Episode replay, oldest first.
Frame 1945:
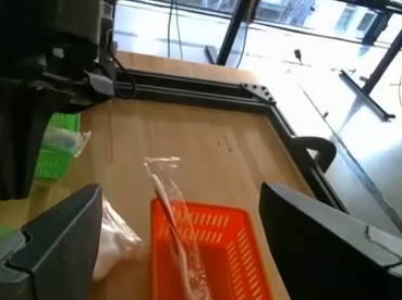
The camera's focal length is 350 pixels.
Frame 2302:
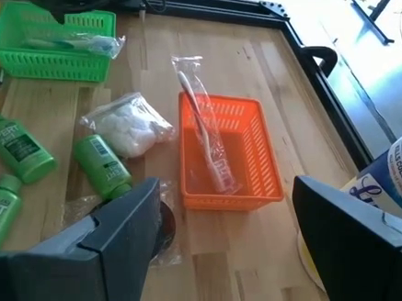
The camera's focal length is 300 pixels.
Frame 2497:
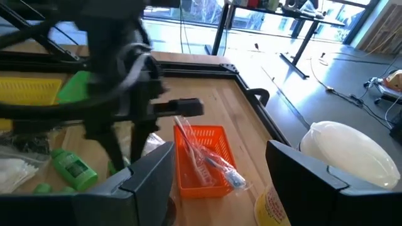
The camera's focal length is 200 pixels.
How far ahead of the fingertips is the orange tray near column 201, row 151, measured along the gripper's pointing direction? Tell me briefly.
Approximately 26.9 centimetres.
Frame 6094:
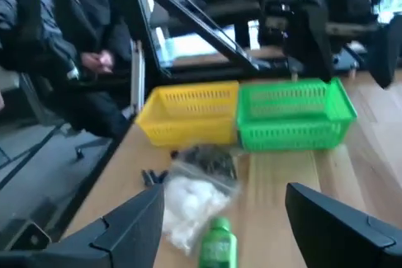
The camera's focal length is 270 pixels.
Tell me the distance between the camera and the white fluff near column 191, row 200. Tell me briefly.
30.7 centimetres or so.
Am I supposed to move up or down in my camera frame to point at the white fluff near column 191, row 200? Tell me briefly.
Move down in the image.
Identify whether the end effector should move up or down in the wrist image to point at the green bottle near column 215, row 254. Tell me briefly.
Down, in the image.
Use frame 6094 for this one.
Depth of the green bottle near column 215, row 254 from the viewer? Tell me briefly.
Maybe 25.3 centimetres.
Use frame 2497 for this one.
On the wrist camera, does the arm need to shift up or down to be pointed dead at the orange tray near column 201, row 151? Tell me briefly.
Down, in its own frame.
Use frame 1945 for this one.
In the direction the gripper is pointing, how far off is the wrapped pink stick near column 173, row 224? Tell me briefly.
Something like 21.2 centimetres.
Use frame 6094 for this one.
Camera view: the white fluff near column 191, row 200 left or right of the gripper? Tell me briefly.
The white fluff near column 191, row 200? left.
